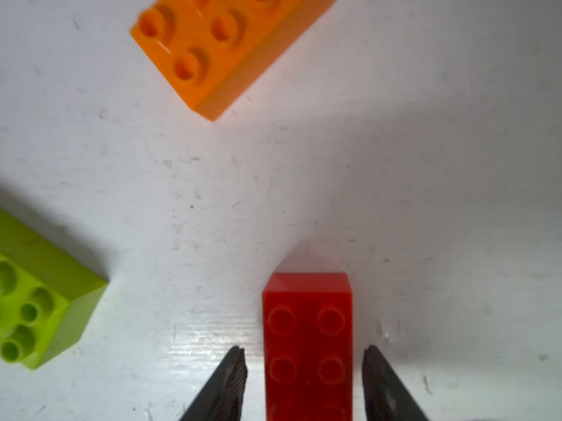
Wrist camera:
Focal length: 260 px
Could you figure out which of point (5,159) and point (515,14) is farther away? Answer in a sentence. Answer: My answer is point (5,159).
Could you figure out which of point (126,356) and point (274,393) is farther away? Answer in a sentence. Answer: My answer is point (126,356).
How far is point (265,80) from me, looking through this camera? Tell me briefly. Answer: Approximately 4.1 inches.
